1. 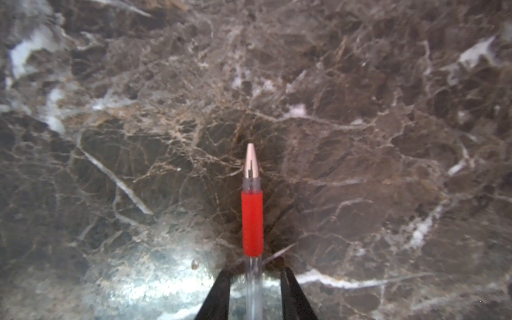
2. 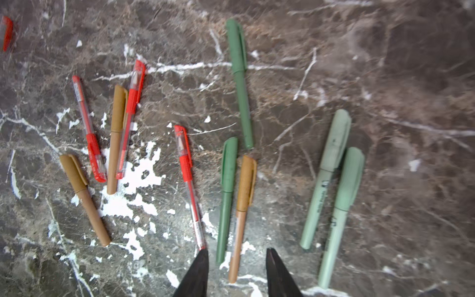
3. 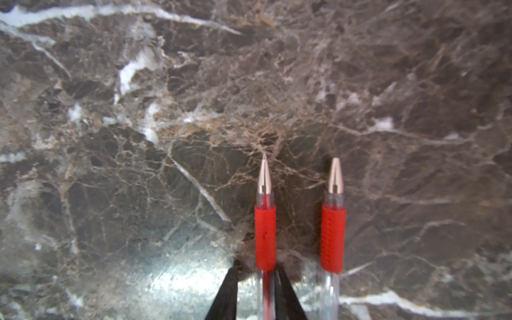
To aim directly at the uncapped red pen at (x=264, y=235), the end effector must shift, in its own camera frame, up.
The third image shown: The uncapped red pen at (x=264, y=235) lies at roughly 8.7 cm from the camera.
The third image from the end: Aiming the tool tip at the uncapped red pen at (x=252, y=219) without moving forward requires 0.0 cm right and 2.5 cm up.
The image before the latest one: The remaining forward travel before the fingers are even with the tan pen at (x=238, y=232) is 6.6 cm.
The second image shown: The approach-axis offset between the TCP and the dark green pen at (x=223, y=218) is 7.5 cm.
